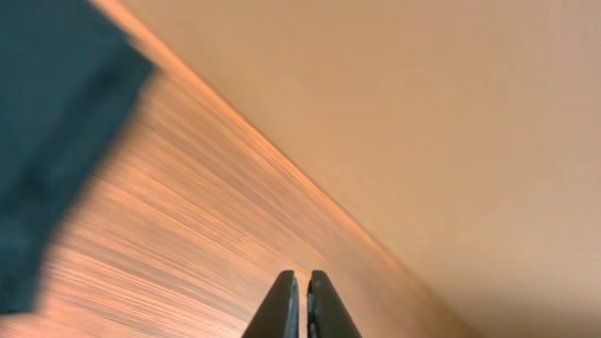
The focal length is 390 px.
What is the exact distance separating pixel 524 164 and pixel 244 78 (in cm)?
34.6

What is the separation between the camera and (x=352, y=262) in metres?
0.643

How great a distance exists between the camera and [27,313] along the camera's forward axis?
302 millimetres

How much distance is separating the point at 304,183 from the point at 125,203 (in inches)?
10.85

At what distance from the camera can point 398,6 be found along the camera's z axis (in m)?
0.329

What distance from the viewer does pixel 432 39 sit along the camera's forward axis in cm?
34.6

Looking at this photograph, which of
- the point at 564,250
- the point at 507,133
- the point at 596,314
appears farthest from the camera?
the point at 596,314

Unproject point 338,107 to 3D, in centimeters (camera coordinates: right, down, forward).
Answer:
(4.5, -7.4, 45.5)

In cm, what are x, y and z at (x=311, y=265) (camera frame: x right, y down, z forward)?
(1.6, 13.8, 56.2)

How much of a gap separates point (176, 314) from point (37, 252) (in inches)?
6.07

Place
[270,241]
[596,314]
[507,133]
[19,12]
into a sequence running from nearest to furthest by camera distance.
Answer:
[19,12]
[507,133]
[270,241]
[596,314]

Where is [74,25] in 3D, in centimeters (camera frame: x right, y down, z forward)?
(-16.3, -10.3, 27.3)

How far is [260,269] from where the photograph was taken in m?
0.488

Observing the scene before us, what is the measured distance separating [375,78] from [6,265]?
35.1 centimetres

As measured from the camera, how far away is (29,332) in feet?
0.985

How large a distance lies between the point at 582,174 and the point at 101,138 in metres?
0.498

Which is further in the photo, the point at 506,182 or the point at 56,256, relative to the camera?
the point at 506,182

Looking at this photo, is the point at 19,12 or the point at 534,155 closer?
the point at 19,12

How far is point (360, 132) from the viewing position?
482 millimetres

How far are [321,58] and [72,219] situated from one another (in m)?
0.281

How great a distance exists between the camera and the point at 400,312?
0.722m

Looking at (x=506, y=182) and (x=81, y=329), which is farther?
(x=506, y=182)

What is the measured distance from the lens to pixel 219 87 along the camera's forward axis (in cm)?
48.6
